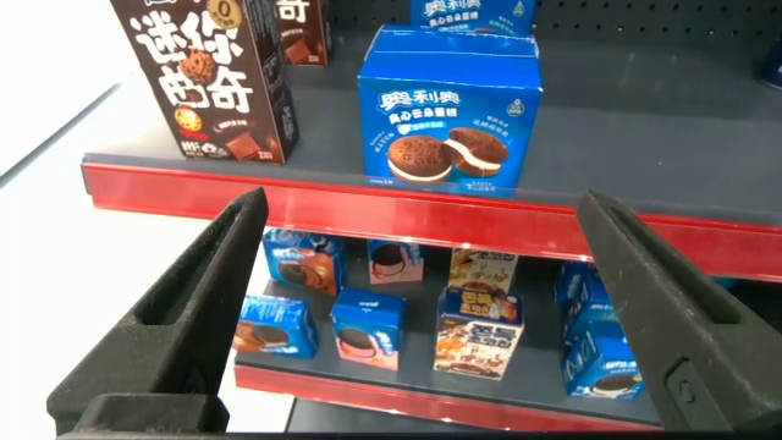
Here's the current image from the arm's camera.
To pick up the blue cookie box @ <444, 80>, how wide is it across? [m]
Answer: 0.110m
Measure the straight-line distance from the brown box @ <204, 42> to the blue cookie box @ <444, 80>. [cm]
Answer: 16.6cm
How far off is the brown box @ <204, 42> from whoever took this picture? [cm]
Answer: 27.3cm
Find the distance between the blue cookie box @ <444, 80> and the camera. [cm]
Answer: 24.5cm
